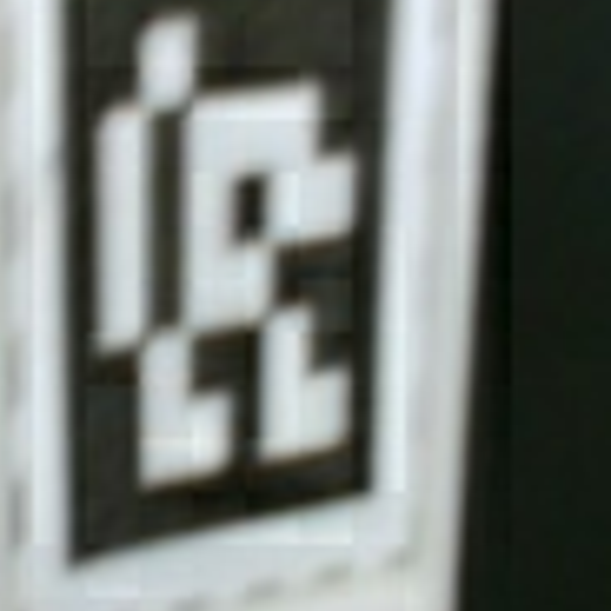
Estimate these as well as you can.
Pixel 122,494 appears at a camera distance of 6.0 cm.
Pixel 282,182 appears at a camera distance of 6.0 cm.
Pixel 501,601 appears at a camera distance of 11.0 cm.
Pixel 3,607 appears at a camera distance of 5.9 cm.
